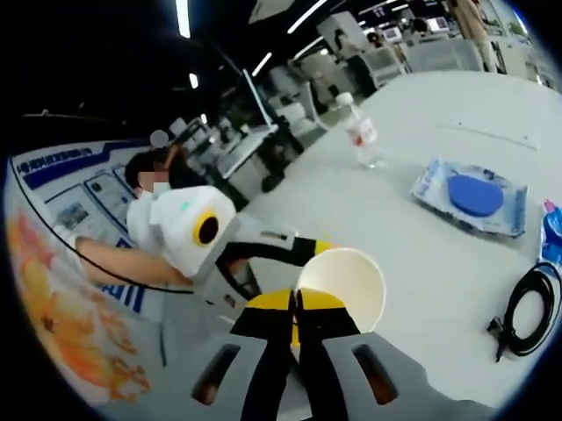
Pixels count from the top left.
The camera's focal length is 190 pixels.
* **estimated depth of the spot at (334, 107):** 3.723 m.
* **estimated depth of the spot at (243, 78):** 0.535 m.
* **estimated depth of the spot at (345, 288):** 0.125 m.
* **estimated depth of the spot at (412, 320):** 0.153 m.
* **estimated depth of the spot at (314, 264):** 0.124 m.
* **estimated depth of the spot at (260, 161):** 1.768 m.
